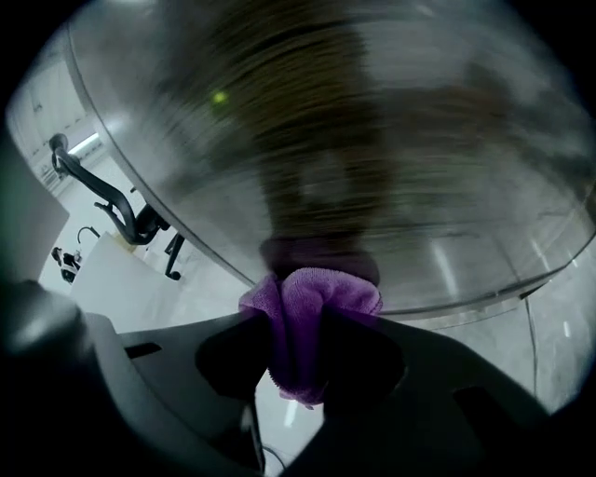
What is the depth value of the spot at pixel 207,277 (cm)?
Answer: approx. 66.6 cm
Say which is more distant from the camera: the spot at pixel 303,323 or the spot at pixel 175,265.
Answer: the spot at pixel 175,265
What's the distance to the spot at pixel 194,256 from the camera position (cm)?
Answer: approx. 81.8 cm
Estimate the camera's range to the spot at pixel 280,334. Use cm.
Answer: approx. 8.5 cm
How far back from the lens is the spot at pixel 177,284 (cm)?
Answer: approx. 71.5 cm
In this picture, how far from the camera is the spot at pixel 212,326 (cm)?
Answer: approx. 5.4 cm
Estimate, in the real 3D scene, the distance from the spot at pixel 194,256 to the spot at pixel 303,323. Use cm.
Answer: approx. 102.1 cm
